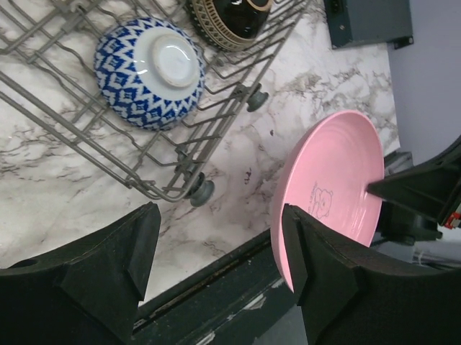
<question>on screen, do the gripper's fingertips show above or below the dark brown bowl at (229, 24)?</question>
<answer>Below</answer>
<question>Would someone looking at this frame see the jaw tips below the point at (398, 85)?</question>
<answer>Yes</answer>
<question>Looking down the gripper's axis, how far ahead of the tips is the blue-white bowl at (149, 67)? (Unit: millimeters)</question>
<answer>156 millimeters</answer>
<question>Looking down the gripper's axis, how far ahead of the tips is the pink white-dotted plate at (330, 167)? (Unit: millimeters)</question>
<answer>125 millimeters</answer>
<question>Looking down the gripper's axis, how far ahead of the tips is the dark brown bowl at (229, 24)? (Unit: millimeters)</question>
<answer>264 millimeters</answer>
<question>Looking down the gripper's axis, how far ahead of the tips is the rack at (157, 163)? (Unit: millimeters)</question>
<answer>134 millimeters</answer>
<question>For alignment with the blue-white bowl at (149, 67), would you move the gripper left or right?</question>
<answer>Left</answer>
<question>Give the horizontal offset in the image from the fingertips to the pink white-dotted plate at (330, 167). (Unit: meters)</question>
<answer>Right 0.114 meters</answer>
